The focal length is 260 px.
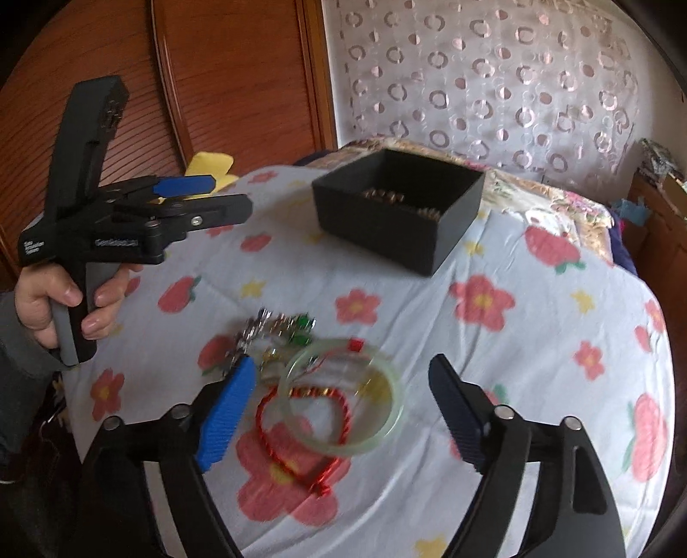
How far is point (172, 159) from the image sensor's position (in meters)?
0.669

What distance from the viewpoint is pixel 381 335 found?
0.570ft

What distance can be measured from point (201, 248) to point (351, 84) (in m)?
2.138

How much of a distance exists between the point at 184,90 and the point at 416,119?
1653 mm

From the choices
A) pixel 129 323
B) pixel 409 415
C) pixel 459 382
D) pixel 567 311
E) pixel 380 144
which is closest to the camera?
pixel 459 382

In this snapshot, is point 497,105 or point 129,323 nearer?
point 129,323

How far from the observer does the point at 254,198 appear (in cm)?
34.9

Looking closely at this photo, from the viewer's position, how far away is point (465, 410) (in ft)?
0.242

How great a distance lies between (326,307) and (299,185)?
0.780ft

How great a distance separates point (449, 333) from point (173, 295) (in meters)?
0.248

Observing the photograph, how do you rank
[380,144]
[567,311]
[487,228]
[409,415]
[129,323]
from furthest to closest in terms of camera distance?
[380,144]
[487,228]
[129,323]
[567,311]
[409,415]

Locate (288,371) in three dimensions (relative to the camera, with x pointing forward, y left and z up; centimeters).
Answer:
(15.1, 3.2, -4.9)

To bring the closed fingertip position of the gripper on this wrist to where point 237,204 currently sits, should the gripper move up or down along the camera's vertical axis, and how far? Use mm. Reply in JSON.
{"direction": "up", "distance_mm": 87}

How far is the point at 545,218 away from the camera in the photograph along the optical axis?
72.3 cm

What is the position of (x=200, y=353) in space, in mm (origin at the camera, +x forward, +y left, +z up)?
(175, 107, -48)

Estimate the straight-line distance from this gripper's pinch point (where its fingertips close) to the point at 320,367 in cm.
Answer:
3.8

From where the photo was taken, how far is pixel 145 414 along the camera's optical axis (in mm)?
138

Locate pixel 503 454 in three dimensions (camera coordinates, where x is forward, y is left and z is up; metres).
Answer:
(0.050, -0.043, -0.044)

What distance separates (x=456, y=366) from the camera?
150mm

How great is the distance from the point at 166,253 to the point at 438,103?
196.9 cm

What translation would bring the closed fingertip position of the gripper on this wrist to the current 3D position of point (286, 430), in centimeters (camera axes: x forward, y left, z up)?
(0.5, 3.3, -4.4)

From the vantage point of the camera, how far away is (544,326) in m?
0.158

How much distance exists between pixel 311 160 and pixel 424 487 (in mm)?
1248

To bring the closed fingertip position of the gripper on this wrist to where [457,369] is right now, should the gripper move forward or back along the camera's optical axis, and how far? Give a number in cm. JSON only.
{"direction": "forward", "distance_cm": 1.9}

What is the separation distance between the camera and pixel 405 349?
0.165 meters

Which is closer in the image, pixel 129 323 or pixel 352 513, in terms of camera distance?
pixel 352 513

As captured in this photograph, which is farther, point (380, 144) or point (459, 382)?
point (380, 144)
